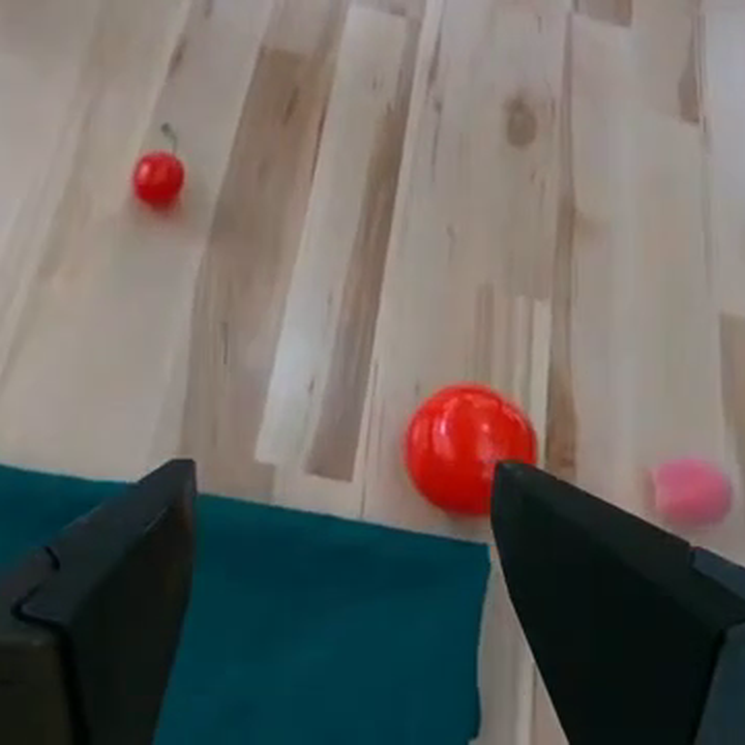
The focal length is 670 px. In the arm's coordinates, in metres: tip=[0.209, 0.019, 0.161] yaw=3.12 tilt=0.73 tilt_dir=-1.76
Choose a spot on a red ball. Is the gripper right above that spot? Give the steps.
Red ball: pixel (470, 448)
Going straight down, the gripper lands at: (260, 582)
Gap right in the image ≈ 0.081 m
Gap up in the image ≈ 0.051 m
Image right, in the arm's axes = (cos(yaw), sin(yaw)) = (cos(3.12), sin(3.12)) = (-1.000, 0.022)
Image up, in the arm's axes = (-sin(yaw), cos(yaw)) = (-0.022, -1.000)
Move = gap right × image right + gap up × image up = 0.081 × (-1.000, 0.022) + 0.051 × (-0.022, -1.000) = (-0.082, -0.049) m
New position = tip + move = (0.209, 0.019) + (-0.082, -0.049) = (0.127, -0.030) m
Distance to move = √((-0.082)² + (-0.049)²) = 0.096 m
Lined up (within 0.02 m)? 0.096 ≥ 0.02, so no
